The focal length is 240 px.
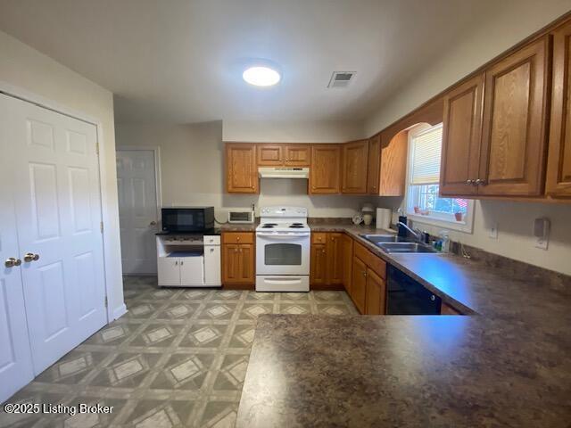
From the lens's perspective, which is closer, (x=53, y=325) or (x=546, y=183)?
(x=546, y=183)

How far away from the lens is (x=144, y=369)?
1855 millimetres

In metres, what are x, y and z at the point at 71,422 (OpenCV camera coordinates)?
(-1.30, 1.27, 1.44)

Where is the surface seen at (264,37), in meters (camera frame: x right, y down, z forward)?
(-0.14, -1.19, 1.60)

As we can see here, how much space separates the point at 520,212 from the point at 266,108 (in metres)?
2.64

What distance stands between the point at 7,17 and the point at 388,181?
3404mm

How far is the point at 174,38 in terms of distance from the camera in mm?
1625

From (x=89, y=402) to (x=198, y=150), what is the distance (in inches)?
124

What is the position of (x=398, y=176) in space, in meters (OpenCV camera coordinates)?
(1.42, -0.48, 2.98)

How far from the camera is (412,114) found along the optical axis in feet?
7.22

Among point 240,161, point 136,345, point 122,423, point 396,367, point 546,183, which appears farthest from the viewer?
point 240,161

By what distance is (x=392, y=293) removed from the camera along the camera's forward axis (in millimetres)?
1867

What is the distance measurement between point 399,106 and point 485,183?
1391 mm

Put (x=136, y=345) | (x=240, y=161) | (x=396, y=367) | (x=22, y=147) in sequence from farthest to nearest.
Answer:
(x=240, y=161) → (x=136, y=345) → (x=22, y=147) → (x=396, y=367)

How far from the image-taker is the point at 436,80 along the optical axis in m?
1.80

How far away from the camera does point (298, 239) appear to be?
3.25 metres

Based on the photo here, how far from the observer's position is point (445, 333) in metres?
0.87

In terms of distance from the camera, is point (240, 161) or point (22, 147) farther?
point (240, 161)

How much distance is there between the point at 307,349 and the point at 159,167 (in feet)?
12.5

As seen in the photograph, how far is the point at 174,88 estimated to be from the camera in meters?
2.42

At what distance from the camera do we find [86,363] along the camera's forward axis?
6.28 feet

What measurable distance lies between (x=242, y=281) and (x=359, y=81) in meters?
2.80

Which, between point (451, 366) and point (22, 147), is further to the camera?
point (22, 147)
